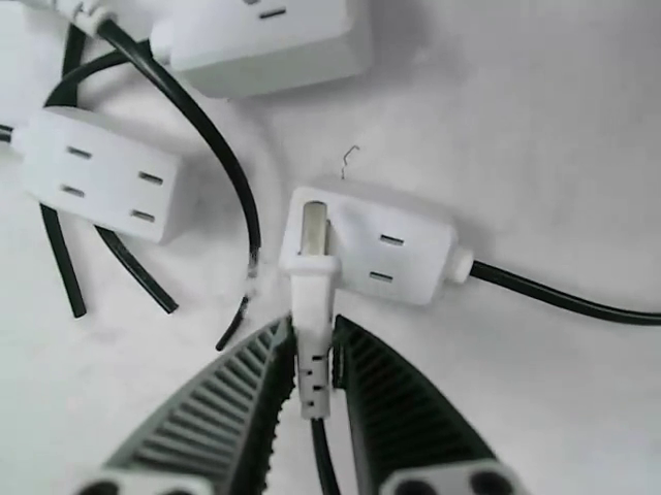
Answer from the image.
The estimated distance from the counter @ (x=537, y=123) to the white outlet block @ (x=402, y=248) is 5cm.
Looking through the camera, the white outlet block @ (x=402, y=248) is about 14cm away.
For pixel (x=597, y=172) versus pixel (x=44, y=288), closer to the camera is pixel (x=597, y=172).
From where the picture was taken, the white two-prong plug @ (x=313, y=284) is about 12cm away.
